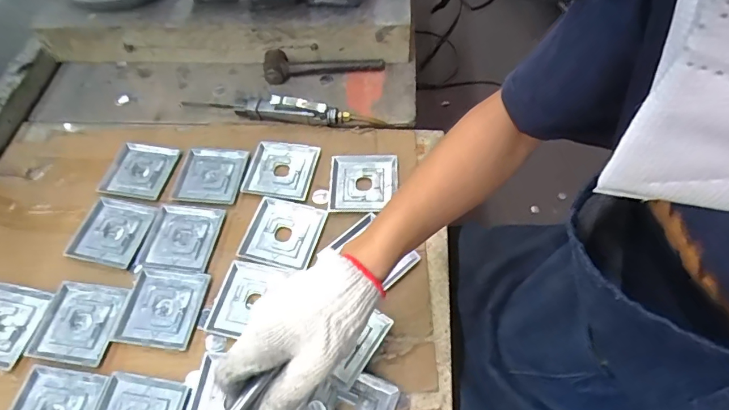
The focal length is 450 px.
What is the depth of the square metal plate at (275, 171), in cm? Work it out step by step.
Opposite edges: (249, 165), (313, 176)
Physical span ≈ 9.0 cm
Apparent span = √((313 - 249)² + (176 - 165)²) = 65 px
Distance = focal length × physical span / apparent span = 450 × 9.0 / 65 = 62.3 cm
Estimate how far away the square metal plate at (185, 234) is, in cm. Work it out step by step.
Opposite edges: (134, 271), (225, 211)
Physical span ≈ 14.1 cm
Apparent span = √((225 - 134)² + (271 - 211)²) = 109 px
Distance = focal length × physical span / apparent span = 450 × 14.1 / 109 = 58.2 cm
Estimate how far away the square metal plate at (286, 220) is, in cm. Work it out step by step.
Opposite edges: (249, 224), (317, 243)
Physical span ≈ 9.0 cm
Apparent span = √((317 - 249)² + (243 - 224)²) = 71 px
Distance = focal length × physical span / apparent span = 450 × 9.0 / 71 = 57.0 cm
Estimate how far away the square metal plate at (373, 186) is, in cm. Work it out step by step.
Opposite edges: (329, 183), (398, 183)
Physical span ≈ 9.3 cm
Apparent span = 398 - 329 = 69 px
Distance = focal length × physical span / apparent span = 450 × 9.3 / 69 = 60.7 cm
